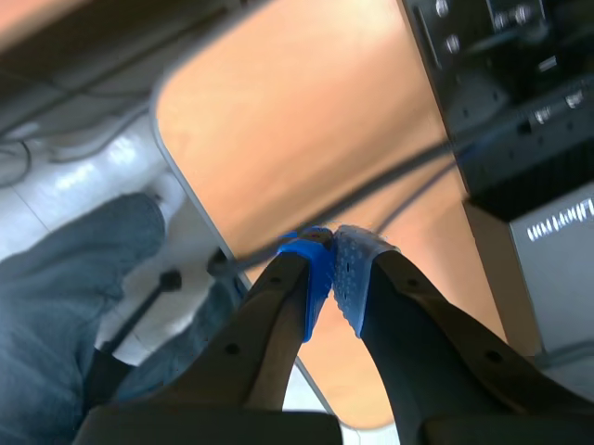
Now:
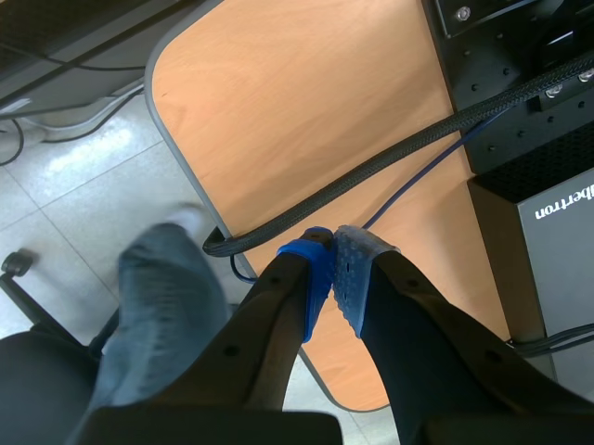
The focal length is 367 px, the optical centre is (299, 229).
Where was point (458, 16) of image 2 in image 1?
[447, 45]
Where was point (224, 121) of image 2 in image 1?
[225, 147]
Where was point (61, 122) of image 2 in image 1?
[68, 143]
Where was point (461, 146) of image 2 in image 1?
[456, 168]
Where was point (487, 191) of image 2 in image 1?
[481, 210]
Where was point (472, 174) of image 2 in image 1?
[467, 195]
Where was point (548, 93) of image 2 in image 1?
[538, 116]
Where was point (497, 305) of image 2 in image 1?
[497, 321]
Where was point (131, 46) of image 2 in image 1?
[136, 72]
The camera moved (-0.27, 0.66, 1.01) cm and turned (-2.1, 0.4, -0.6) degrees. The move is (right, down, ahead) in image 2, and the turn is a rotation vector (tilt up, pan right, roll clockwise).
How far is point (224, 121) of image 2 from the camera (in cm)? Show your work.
Match in image 1: (225, 147)
Lens distortion: small
Without the rotation = (225, 147) rotated by (2.1, -0.4, 0.6) degrees = (223, 132)
Shift in y = 132 - 121 = 11 px
Pixels from centre = 132 - 229 = -97 px
Depth = (focal length * move down - pixels from centre * move ahead) / shift = (367 * 0.66 - (-97) * 1.01) / 11 = (242.22 - (-97.97)) / 11 = 340.19 / 11 = 30.9 cm
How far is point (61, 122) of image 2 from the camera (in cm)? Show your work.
Match in image 1: (68, 143)
Lens distortion: small
Without the rotation = (68, 143) rotated by (2.1, -0.4, 0.6) degrees = (63, 126)
Shift in y = 126 - 122 = 4 px, too small to triangulate
Estimated depth ~ 93.1 cm
